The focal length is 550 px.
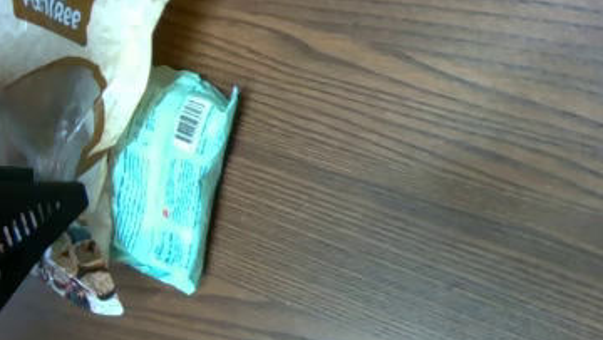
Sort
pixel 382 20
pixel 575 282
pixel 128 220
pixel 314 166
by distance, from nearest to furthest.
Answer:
pixel 575 282 → pixel 382 20 → pixel 314 166 → pixel 128 220

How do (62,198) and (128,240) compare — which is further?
(128,240)

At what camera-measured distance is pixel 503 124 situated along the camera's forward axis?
0.27 meters

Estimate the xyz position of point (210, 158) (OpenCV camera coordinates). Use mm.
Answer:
(-51, -6, 316)

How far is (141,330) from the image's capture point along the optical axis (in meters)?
0.38

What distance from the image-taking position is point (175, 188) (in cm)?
32.6

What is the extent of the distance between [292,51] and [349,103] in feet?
0.15

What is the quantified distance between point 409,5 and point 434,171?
8.7 cm

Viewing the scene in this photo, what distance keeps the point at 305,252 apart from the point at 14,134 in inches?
7.45

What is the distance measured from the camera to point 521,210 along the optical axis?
270 mm

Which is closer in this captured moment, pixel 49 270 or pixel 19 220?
pixel 19 220

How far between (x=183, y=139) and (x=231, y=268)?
0.289ft

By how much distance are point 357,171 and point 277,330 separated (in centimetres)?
11.6

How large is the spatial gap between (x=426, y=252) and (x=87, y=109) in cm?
20.9

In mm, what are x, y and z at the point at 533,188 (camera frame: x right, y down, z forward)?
(118, 9, 267)

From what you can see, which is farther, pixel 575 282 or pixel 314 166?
pixel 314 166

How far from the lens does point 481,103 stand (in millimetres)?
274

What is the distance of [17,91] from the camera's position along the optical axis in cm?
34.2

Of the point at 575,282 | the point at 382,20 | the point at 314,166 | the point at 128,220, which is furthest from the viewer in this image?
the point at 128,220

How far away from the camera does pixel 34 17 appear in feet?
1.09

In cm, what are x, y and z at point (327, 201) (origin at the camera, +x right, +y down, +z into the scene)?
(1.6, 1.9, 31.5)

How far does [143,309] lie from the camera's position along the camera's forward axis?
38.2 cm

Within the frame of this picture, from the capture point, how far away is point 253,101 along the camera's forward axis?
1.074 feet
